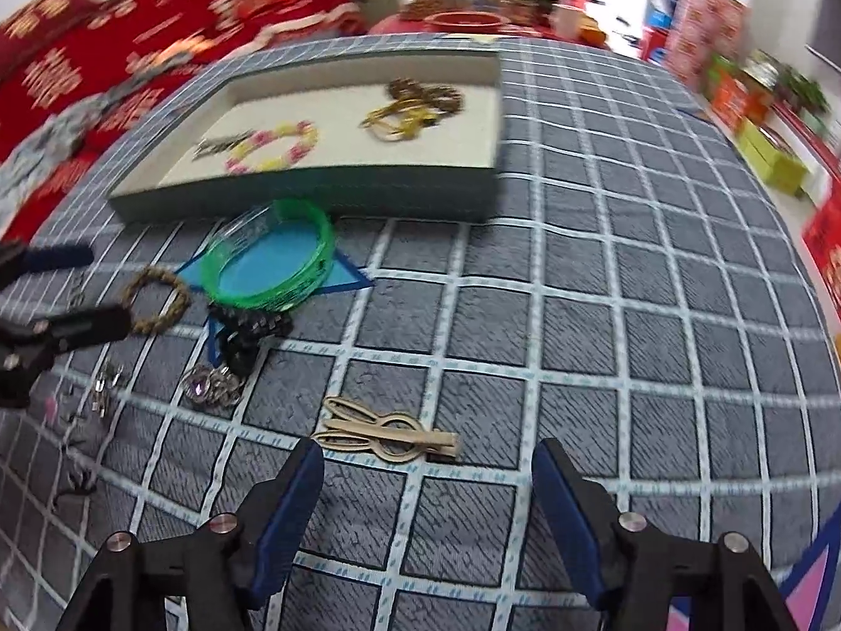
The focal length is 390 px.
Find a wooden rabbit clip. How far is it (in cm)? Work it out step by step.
Position in the image: (354, 430)
Edges: (325, 421), (457, 454)
Span in the image = √((457 - 325)² + (454 - 421)²) = 136 px
Real span ≈ 5.2 cm
Distance from the camera = focal length × real span / span in the image = 390 × 5.2 / 136 = 14.9 cm
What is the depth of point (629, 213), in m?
0.196
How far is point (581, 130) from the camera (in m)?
0.248
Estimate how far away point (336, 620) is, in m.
0.107
